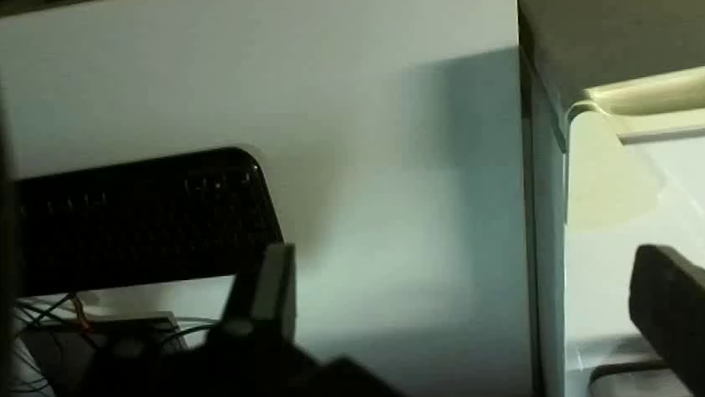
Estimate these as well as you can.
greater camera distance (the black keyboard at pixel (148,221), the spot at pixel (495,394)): The spot at pixel (495,394).
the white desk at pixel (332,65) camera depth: 25.1 inches.
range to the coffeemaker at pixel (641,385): 23.2 inches.
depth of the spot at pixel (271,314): 4.8 inches.
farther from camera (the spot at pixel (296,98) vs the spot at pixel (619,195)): The spot at pixel (296,98).
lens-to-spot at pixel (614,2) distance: 25.7 inches.
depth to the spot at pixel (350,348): 33.5 inches.
